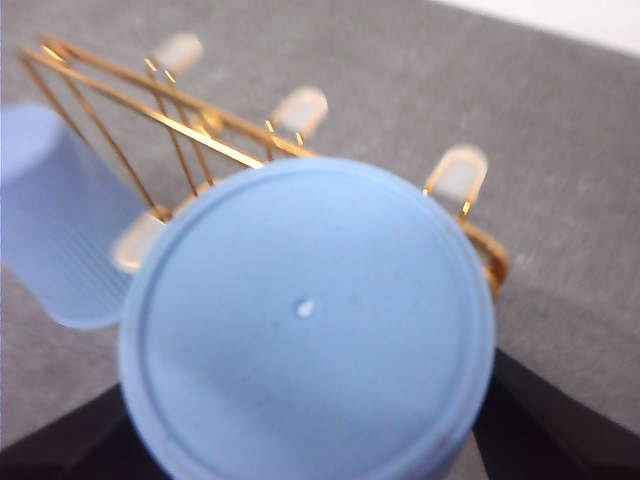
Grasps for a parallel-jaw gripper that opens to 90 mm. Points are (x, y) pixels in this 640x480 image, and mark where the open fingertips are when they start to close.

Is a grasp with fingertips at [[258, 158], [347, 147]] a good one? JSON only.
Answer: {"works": true}

